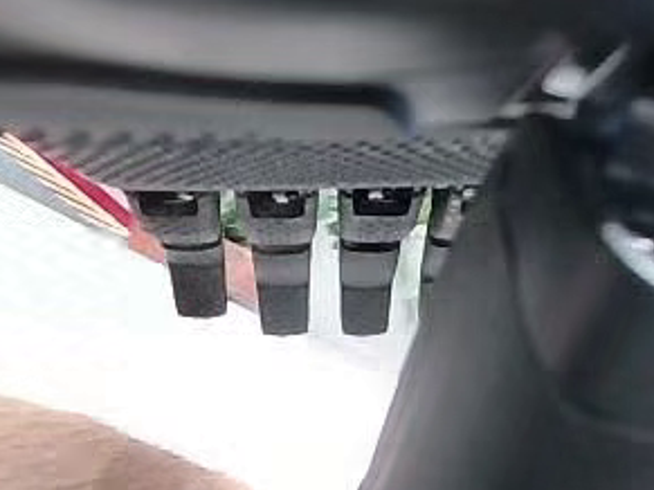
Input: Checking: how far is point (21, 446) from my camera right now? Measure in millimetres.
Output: ~123 mm
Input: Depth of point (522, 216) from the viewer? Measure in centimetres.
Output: ~5.4 cm
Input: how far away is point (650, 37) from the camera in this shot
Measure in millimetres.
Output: ~53 mm
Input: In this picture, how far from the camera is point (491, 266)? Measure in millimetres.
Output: ~56 mm
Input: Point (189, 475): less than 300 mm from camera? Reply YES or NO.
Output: YES
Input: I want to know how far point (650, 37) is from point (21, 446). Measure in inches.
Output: ~4.7 in
